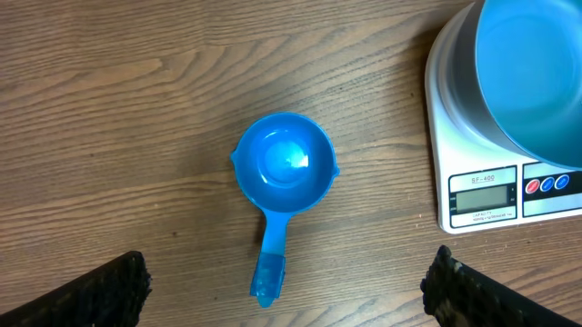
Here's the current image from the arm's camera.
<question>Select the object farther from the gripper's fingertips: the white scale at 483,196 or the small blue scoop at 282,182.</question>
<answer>The white scale.</answer>
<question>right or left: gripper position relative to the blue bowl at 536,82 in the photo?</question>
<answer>Left.</answer>
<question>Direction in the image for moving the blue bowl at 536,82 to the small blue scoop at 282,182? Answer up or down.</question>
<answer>Down.</answer>
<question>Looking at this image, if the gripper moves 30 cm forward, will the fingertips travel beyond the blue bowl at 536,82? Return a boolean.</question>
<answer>True</answer>
